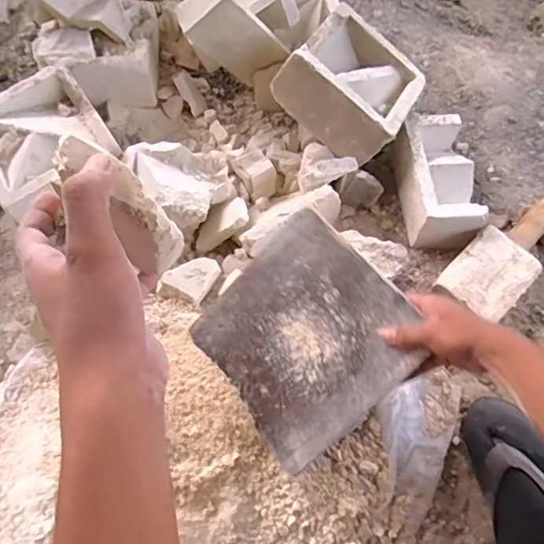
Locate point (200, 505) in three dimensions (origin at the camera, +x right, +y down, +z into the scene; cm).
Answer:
(-8.4, 27.6, 61.1)

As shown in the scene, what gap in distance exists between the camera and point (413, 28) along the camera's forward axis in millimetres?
1082

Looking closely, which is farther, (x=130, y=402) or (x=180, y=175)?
(x=180, y=175)

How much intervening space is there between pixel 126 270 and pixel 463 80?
94.1cm

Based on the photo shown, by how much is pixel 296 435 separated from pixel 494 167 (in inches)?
24.09

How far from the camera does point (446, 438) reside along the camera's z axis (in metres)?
0.714

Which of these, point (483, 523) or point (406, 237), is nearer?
point (483, 523)

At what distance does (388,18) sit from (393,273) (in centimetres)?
64.2

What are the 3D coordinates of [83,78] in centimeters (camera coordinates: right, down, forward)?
(-33.7, -34.7, 92.8)

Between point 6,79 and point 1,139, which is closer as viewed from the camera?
point 1,139

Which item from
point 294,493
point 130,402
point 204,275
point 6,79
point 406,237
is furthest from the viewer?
point 6,79

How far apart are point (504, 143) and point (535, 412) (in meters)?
0.636

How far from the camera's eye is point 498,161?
0.932m

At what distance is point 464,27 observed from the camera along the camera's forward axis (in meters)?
1.252

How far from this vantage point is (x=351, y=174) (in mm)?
848

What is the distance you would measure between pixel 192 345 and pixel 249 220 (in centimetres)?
22.3

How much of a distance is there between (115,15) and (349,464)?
84.5cm

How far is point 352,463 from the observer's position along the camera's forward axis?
0.683m

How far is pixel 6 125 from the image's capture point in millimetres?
846

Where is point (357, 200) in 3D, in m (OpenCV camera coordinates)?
(0.142, -0.119, 0.860)

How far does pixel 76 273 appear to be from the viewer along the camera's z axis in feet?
0.822

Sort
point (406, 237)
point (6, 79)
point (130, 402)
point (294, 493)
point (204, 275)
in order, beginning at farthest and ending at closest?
point (6, 79) > point (406, 237) > point (204, 275) > point (294, 493) > point (130, 402)

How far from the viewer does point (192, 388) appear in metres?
0.657
